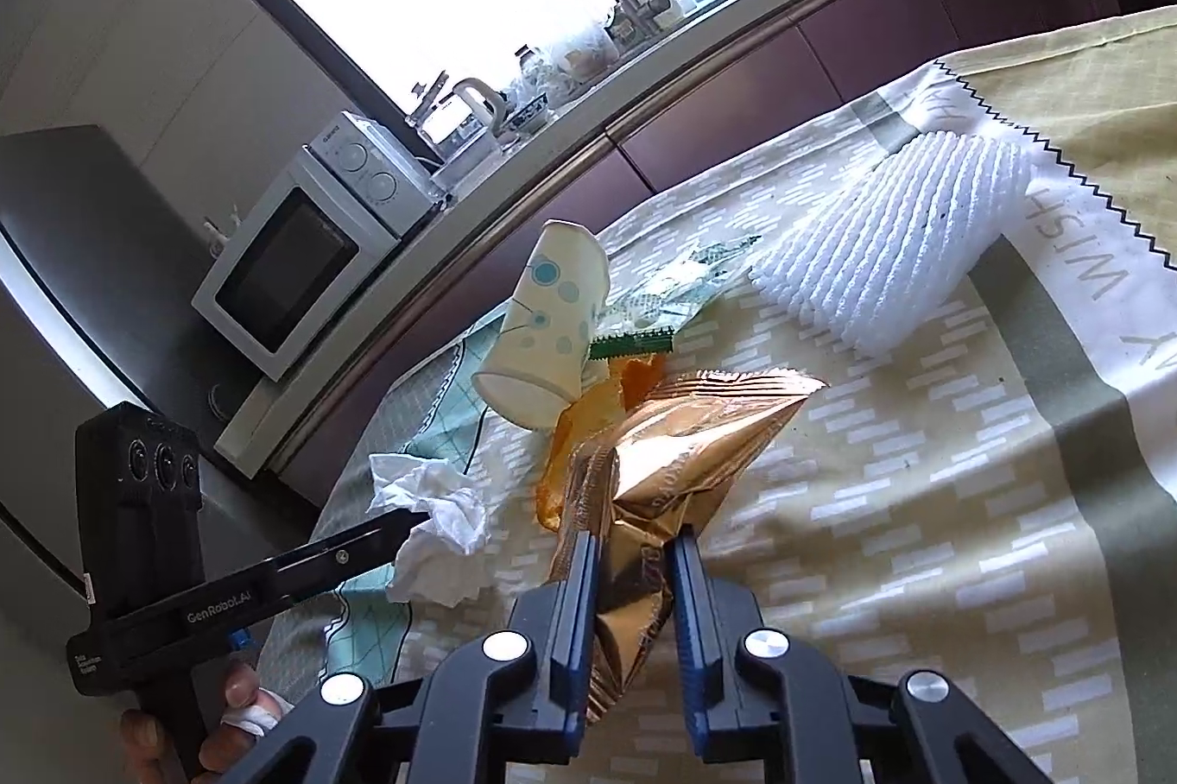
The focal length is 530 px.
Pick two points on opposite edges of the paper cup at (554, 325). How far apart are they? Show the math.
Actual size ≈ 9.6 cm
Endpoints: (510, 420), (595, 239)
Apparent size = √((595 - 510)² + (420 - 239)²) = 200 px
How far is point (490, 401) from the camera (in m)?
0.236
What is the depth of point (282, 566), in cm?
15.3
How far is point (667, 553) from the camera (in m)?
0.116
